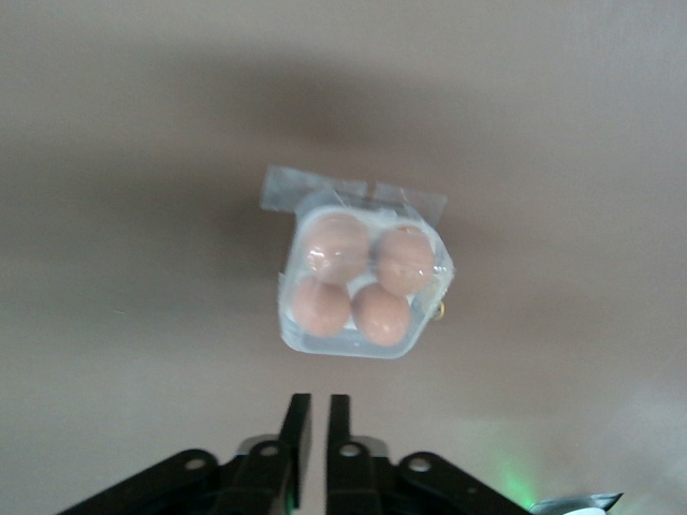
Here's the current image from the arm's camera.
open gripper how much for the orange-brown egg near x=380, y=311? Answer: 4.0cm
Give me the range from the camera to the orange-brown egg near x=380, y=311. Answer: 27.1cm
